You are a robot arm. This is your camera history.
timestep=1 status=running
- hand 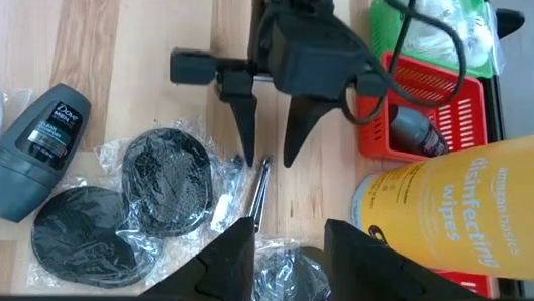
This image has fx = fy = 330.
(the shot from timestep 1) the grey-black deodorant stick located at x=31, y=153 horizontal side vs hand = left
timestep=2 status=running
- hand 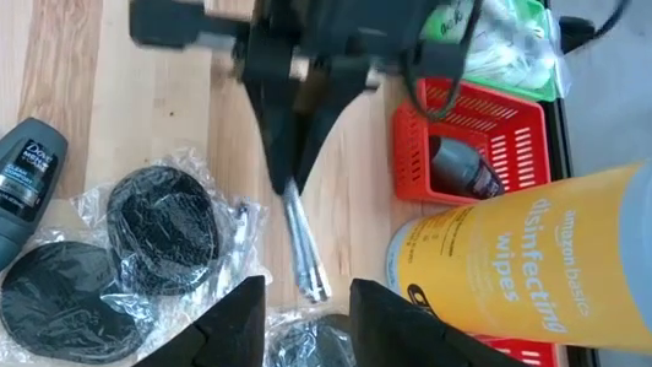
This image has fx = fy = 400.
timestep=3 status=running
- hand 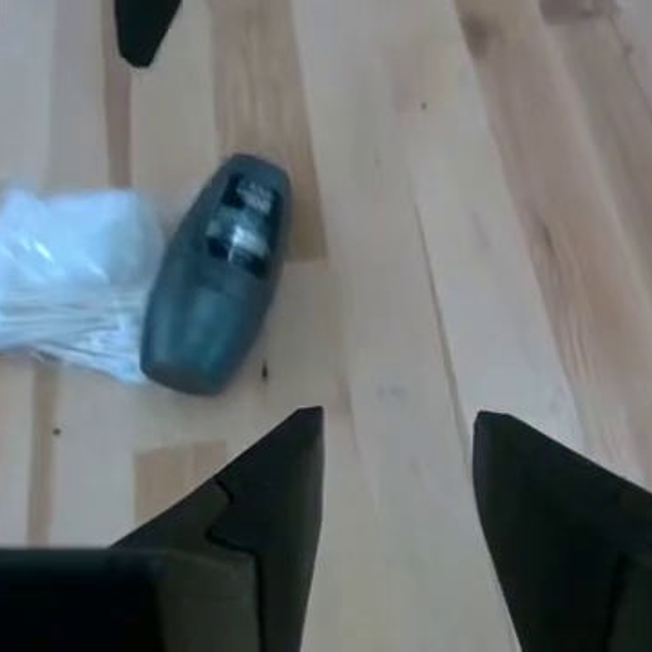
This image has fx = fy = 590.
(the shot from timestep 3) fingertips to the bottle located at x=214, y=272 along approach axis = 11 cm
